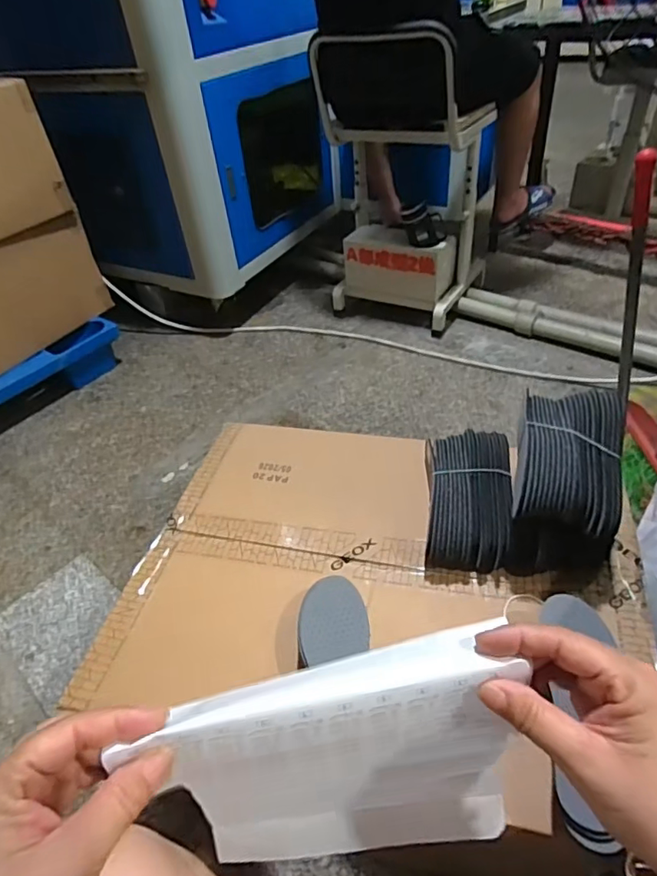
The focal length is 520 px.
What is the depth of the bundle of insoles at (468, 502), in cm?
66.2
